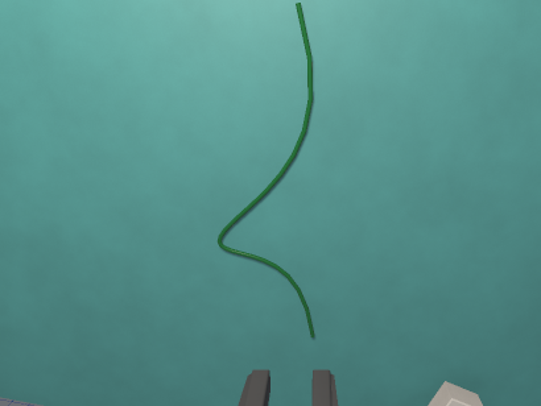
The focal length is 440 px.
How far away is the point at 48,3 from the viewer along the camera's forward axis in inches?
14.58

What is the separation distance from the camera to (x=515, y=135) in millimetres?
350

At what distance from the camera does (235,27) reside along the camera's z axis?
0.357 m

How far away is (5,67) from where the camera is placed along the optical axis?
1.273 feet

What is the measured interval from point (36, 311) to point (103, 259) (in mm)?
93

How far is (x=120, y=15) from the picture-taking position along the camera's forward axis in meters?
0.366

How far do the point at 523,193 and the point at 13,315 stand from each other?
492mm

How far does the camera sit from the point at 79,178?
406 mm

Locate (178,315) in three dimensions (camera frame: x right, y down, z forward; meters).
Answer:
(-0.087, 0.111, 0.434)

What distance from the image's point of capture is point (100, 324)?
17.58 inches

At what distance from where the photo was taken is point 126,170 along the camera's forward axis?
399mm

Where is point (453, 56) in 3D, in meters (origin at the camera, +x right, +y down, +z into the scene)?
(0.145, -0.115, 0.341)

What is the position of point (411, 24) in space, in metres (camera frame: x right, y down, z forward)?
(0.109, -0.136, 0.339)

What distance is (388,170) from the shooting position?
14.60 inches
